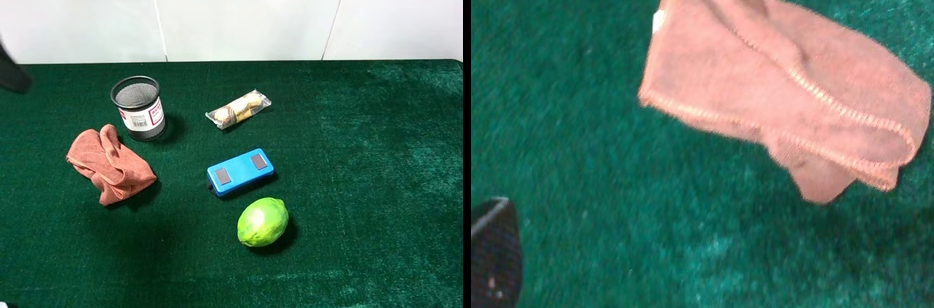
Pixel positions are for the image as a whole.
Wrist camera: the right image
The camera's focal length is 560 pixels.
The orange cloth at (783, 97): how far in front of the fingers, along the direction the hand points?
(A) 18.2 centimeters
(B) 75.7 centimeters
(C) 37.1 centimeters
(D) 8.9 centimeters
A

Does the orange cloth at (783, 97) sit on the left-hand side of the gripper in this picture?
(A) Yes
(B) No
B

